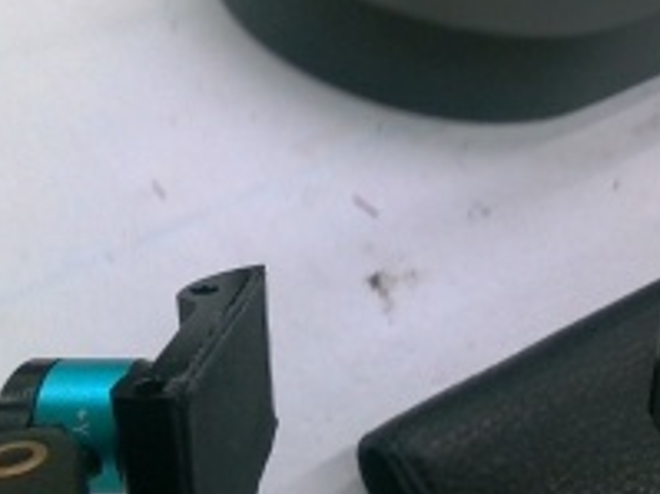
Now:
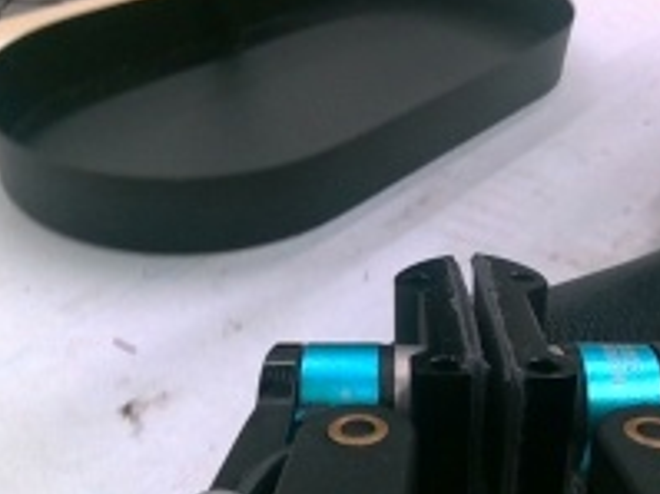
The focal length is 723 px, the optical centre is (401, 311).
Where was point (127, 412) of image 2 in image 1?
[375, 284]
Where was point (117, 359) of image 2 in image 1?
[358, 220]
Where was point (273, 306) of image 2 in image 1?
[520, 196]
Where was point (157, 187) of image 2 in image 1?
[425, 32]
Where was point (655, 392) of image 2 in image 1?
on the gripper
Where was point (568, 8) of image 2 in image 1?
out of view
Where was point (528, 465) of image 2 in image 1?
on the gripper
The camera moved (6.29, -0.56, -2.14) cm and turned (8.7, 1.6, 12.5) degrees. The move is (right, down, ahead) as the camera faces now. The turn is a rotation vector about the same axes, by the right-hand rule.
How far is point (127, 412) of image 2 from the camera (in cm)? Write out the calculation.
Match in image 1: (375, 284)
Lens distortion: small
Corrected for the turn = (375, 284) rotated by (-8.7, -1.6, -12.5) degrees = (361, 402)
Parallax in x = 361 − 127 = 234 px
Pixels from centre = 361 − 401 = -40 px
Depth = (focal length × move right − pixels from centre × move ahead) ÷ parallax = (723 × 6.29 − (-40) × (-2.14)) ÷ 234 = (4547.67 − 85.6) ÷ 234 = 4462.07 ÷ 234 = 19.1 cm
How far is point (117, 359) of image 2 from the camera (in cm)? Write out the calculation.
Match in image 1: (358, 220)
Lens distortion: small
Corrected for the turn = (358, 220) rotated by (-8.7, -1.6, -12.5) degrees = (331, 343)
Parallax in x = 331 − 117 = 214 px
Pixels from centre = 331 − 401 = -70 px
Depth = (focal length × move right − pixels from centre × move ahead) ÷ parallax = (723 × 6.29 − (-70) × (-2.14)) ÷ 214 = (4547.67 − 149.8) ÷ 214 = 4397.87 ÷ 214 = 20.6 cm
